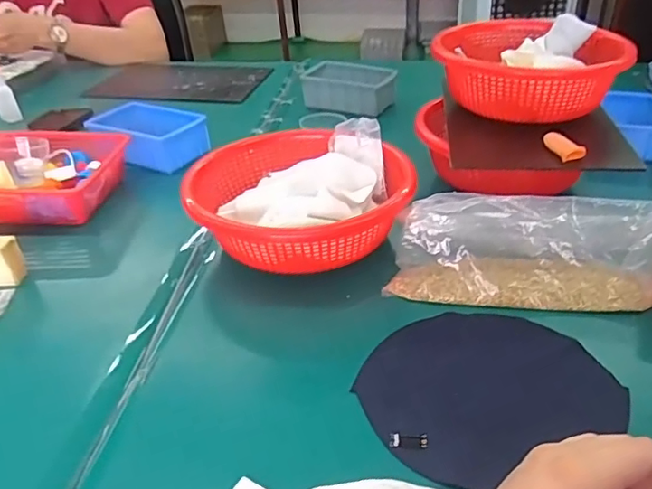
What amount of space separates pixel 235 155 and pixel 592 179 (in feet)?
1.567

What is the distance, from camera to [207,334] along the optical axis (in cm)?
52.0

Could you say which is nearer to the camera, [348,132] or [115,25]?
[348,132]

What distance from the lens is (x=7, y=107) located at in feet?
3.215

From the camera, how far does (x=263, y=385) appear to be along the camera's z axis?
0.480 m

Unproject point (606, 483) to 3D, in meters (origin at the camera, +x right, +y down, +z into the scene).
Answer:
(0.123, 0.104, 0.225)

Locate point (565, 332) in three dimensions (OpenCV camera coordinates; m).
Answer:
(0.207, 0.076, 0.459)

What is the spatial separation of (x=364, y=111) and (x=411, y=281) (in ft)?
1.469

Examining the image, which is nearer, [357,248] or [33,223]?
[357,248]

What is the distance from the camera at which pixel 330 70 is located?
99.0cm

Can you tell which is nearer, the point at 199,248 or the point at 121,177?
the point at 199,248

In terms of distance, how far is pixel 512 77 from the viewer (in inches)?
23.92

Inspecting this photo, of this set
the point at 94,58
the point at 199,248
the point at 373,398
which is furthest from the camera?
the point at 94,58

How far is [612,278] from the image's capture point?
49.7 cm

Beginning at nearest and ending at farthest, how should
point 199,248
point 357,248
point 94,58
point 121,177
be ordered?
point 357,248, point 199,248, point 121,177, point 94,58

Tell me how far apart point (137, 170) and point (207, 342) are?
373mm

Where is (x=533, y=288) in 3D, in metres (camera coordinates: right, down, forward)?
(0.193, 0.041, 0.499)

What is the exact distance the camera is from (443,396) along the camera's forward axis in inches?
16.11

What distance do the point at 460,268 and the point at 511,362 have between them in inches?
4.66

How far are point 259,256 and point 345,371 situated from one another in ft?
0.457

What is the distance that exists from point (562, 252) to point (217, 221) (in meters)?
0.322

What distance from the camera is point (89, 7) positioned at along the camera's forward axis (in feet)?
4.327

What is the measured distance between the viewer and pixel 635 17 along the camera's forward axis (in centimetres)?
118.0
